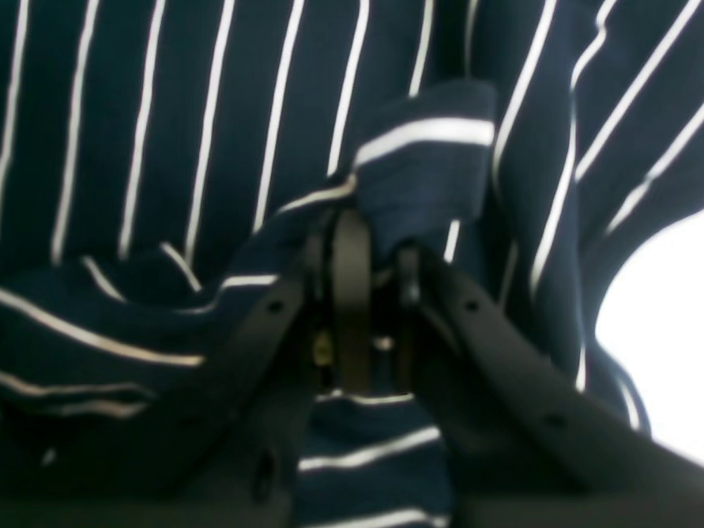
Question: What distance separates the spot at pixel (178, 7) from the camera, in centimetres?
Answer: 18 centimetres.

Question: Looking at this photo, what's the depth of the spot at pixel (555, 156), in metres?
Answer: 0.15 metres.

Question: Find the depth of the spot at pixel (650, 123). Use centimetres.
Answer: 17 centimetres.

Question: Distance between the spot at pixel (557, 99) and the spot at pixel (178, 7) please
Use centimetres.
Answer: 15 centimetres.

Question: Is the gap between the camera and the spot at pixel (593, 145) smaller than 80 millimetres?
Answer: No.

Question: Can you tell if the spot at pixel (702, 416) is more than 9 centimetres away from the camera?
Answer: Yes.

